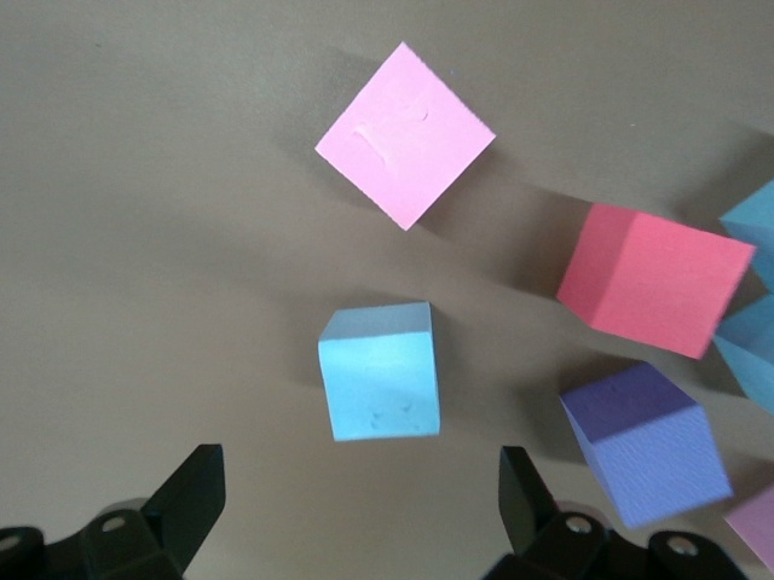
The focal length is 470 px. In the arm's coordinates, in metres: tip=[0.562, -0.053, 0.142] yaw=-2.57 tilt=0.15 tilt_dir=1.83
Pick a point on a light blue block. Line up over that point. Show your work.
Light blue block: pixel (377, 357)
Going straight down, the gripper lands at: (379, 374)
Offset right in the image ≈ -0.001 m
Offset up in the image ≈ 0.010 m
Image right, in the arm's axes = (cos(yaw), sin(yaw)) = (cos(-2.57), sin(-2.57)) = (-0.841, -0.541)
Image up, in the arm's axes = (-sin(yaw), cos(yaw)) = (0.541, -0.841)
Move = offset right · image right + offset up · image up = -0.001 · (-0.841, -0.541) + 0.010 · (0.541, -0.841) = (0.006, -0.008) m
Goal = tip + move = (0.562, -0.053) + (0.006, -0.008) = (0.568, -0.061) m
Distance to move = √(0.006² + (-0.008)²) = 0.010 m
Already lined up (within 0.02 m)? 0.010 < 0.02, so yes
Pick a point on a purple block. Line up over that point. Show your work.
Purple block: pixel (643, 434)
Going straight down, the gripper lands at: (379, 374)
Offset right in the image ≈ 0.143 m
Offset up in the image ≈ -0.035 m
Image right, in the arm's axes = (cos(yaw), sin(yaw)) = (cos(-2.57), sin(-2.57)) = (-0.841, -0.541)
Image up, in the arm's axes = (-sin(yaw), cos(yaw)) = (0.541, -0.841)
Move = offset right · image right + offset up · image up = 0.143 · (-0.841, -0.541) + (-0.035) · (0.541, -0.841) = (-0.139, -0.048) m
Goal = tip + move = (0.562, -0.053) + (-0.139, -0.048) = (0.423, -0.101) m
Distance to move = √((-0.139)² + (-0.048)²) = 0.147 m
Already lined up (within 0.02 m)? 0.147 ≥ 0.02, so no
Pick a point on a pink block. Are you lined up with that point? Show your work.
Pink block: pixel (406, 138)
Going straight down, the gripper lands at: (379, 374)
Offset right in the image ≈ 0.016 m
Offset up in the image ≈ 0.119 m
Image right, in the arm's axes = (cos(yaw), sin(yaw)) = (cos(-2.57), sin(-2.57)) = (-0.841, -0.541)
Image up, in the arm's axes = (-sin(yaw), cos(yaw)) = (0.541, -0.841)
Move = offset right · image right + offset up · image up = 0.016 · (-0.841, -0.541) + 0.119 · (0.541, -0.841) = (0.051, -0.109) m
Goal = tip + move = (0.562, -0.053) + (0.051, -0.109) = (0.613, -0.162) m
Distance to move = √(0.051² + (-0.109)²) = 0.120 m
Lined up (within 0.02 m)? 0.120 ≥ 0.02, so no
